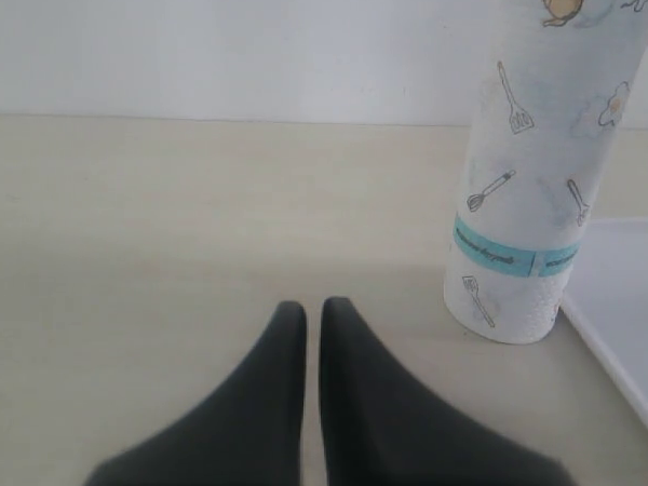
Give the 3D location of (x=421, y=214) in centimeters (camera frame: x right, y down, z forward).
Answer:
(9.0, -2.7, 49.1)

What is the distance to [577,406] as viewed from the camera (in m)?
0.324

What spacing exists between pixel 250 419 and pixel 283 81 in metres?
0.604

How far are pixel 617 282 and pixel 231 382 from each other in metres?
0.413

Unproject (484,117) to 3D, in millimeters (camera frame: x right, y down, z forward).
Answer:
(92, -72, 306)

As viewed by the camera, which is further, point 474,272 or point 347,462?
point 474,272

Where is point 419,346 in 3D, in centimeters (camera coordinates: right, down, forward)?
(6.3, 6.8, 35.6)

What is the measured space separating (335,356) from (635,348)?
1.116 ft

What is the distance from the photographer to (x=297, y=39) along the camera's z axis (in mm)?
604

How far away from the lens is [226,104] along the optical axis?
0.645 meters

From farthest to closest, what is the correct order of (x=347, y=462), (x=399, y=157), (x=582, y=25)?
(x=399, y=157)
(x=582, y=25)
(x=347, y=462)

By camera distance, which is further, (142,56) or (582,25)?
(142,56)

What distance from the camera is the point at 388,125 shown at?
0.665m

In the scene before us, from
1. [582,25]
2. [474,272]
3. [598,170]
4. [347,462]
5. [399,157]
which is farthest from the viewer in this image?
[399,157]

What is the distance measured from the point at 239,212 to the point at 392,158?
199mm

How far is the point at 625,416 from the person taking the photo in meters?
0.320

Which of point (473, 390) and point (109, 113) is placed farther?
point (109, 113)

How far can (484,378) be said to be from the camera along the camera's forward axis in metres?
0.337

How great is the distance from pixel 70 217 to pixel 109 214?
3.2 centimetres

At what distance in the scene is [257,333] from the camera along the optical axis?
358 millimetres

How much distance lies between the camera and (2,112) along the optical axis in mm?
641

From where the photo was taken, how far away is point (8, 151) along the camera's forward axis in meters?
0.561

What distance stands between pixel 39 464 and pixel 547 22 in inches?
13.26
